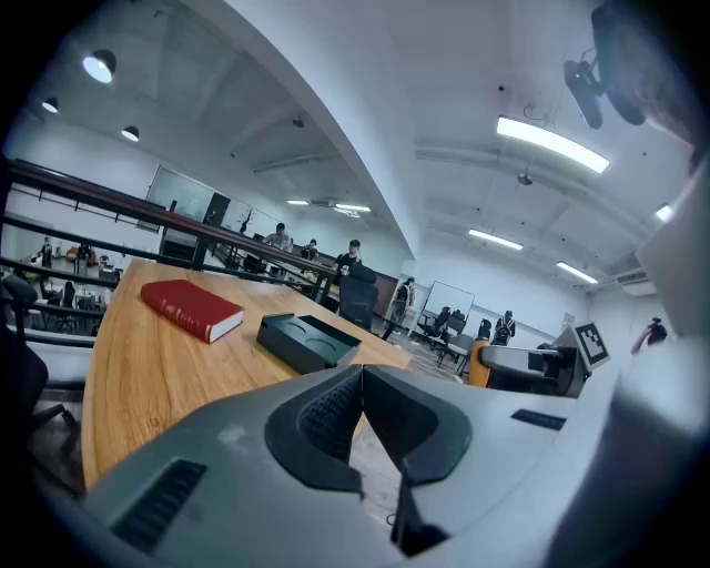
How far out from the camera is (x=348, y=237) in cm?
556.8

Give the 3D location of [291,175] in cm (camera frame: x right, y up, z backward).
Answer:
(-205.0, 331.3, -446.9)

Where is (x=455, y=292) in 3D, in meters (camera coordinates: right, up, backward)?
(2.762, -0.263, -4.366)

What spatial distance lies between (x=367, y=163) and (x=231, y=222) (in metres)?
5.273

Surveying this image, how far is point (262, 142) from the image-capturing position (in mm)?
3078

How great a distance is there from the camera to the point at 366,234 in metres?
5.472

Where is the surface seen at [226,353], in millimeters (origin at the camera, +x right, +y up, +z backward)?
(-299, -161, -310)

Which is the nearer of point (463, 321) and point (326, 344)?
point (326, 344)

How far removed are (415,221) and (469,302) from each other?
8.955ft

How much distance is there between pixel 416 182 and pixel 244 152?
4.737 meters

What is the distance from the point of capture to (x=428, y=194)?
3425 millimetres

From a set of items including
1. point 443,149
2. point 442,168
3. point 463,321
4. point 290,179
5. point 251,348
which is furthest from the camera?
point 290,179

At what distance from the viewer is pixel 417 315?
446.6 cm

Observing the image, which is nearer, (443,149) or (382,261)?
(443,149)

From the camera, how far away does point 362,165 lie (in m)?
1.570

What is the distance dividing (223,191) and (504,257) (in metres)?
8.648

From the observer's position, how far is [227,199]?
4.325m

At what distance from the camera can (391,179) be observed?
209.8 centimetres

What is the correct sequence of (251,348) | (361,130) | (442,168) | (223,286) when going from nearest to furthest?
1. (251,348)
2. (223,286)
3. (361,130)
4. (442,168)

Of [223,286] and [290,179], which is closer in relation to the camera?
[223,286]

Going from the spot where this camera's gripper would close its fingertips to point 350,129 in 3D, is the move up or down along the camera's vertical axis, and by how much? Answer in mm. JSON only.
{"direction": "up", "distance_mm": 1438}

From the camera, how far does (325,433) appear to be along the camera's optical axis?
0.217ft

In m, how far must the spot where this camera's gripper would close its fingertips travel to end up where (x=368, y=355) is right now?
0.567

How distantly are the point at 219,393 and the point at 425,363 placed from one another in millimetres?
3394

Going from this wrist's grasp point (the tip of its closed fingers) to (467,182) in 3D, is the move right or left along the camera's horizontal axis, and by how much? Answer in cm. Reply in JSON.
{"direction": "right", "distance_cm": 205.2}

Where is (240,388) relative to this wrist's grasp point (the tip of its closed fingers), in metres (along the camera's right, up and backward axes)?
(-0.225, -0.143, -0.133)

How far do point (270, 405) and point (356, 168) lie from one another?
206.9cm
